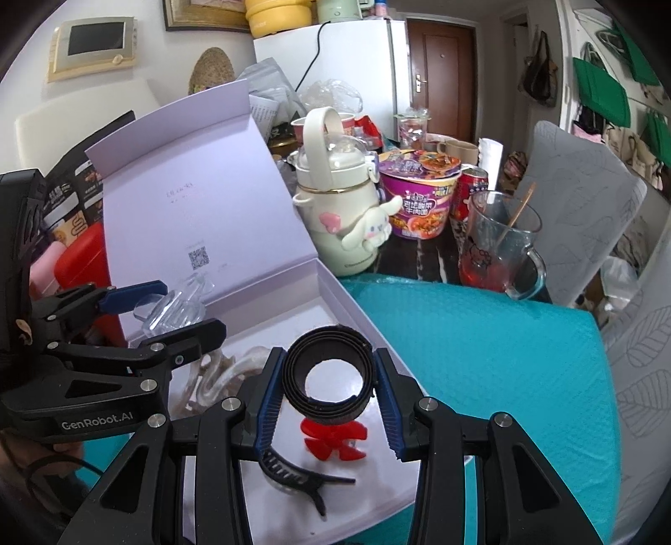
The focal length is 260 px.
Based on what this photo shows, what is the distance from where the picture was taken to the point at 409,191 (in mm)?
307

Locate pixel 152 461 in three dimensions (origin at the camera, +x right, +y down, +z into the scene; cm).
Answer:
(-4.7, 4.6, 4.4)

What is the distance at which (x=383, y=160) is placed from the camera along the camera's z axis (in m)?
0.345

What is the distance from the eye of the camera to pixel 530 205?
531 mm

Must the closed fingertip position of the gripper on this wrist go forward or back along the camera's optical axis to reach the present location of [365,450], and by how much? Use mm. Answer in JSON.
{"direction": "forward", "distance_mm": 42}

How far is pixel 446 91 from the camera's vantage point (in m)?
2.474

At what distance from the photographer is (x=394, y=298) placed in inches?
10.68

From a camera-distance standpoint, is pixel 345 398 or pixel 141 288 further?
pixel 345 398

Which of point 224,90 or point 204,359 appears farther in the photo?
point 224,90

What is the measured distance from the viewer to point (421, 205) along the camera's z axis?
1.043 feet

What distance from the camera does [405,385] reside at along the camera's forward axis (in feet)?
0.278

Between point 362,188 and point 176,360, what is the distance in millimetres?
223

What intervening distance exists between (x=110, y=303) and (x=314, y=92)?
0.565 metres

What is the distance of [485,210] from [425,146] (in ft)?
1.407

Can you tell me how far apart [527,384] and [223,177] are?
0.375m

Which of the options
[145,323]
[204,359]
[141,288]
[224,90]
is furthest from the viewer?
[224,90]

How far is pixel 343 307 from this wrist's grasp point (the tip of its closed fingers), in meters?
0.106

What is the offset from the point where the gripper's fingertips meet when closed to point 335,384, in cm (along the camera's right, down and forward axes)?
(0.4, 5.0, 8.6)

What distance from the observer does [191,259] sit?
0.746 feet

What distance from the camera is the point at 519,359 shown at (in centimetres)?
19.4

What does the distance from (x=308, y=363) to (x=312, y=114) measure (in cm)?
21.3

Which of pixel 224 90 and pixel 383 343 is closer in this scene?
pixel 383 343

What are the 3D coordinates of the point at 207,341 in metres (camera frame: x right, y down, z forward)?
(-0.068, 0.031, 0.130)

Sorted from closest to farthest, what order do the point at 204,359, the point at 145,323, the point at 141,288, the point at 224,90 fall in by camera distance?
the point at 145,323 < the point at 141,288 < the point at 204,359 < the point at 224,90

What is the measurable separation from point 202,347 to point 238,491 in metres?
0.097

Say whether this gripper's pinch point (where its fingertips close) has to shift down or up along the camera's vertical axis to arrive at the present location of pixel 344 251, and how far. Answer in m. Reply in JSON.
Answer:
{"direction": "up", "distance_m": 0.074}

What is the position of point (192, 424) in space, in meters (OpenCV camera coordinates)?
(-0.045, 0.045, 0.067)
